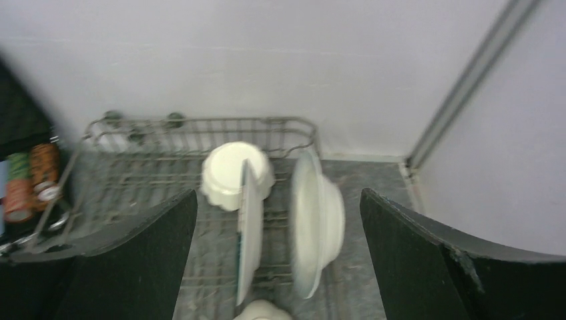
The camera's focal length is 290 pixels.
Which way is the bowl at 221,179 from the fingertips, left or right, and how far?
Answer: 10.7 cm left.
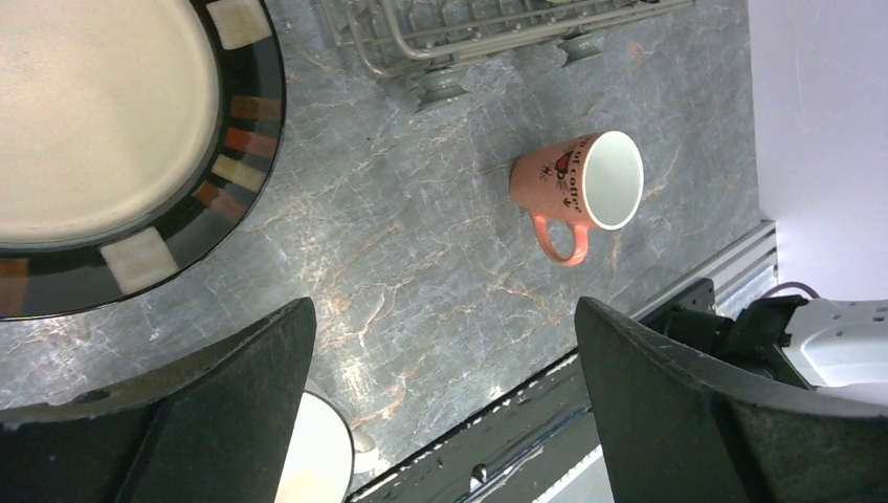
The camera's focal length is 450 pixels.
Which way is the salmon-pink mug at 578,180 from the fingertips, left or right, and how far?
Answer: 8.9 cm right.
